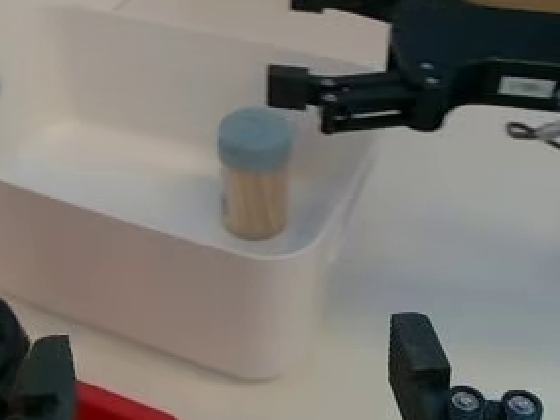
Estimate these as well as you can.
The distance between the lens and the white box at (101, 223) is 408 mm.
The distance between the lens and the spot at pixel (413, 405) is 176 mm.
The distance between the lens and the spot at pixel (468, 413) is 166 mm.
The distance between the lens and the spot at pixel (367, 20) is 789 mm.
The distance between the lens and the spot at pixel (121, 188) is 589 mm.
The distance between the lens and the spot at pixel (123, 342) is 486 mm.
